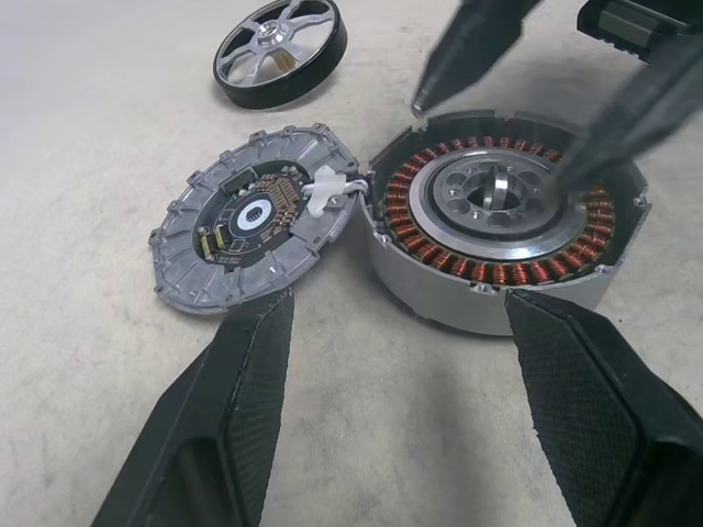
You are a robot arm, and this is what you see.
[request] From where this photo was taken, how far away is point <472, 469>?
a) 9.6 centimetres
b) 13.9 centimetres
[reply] a
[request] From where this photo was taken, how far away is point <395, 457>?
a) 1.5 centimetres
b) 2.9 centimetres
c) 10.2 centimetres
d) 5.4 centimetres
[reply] c
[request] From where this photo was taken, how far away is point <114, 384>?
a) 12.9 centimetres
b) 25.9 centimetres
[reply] a
